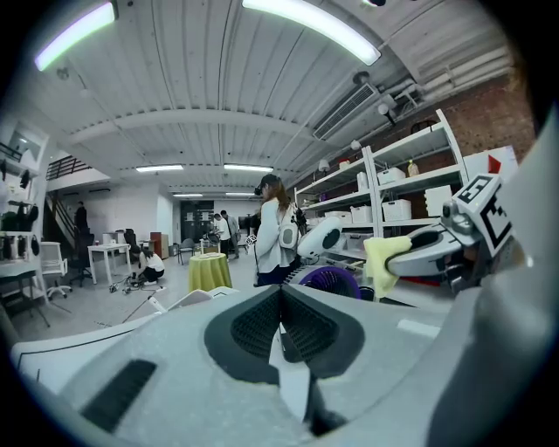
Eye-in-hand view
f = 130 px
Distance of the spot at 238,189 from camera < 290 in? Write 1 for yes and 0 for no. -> 1
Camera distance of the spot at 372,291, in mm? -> It's 1286 mm away.
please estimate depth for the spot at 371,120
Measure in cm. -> Around 153 cm.
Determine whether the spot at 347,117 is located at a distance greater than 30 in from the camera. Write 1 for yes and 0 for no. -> 1
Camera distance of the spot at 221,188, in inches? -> 203 in or so.
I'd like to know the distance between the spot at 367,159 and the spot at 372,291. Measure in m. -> Roughly 1.66 m.
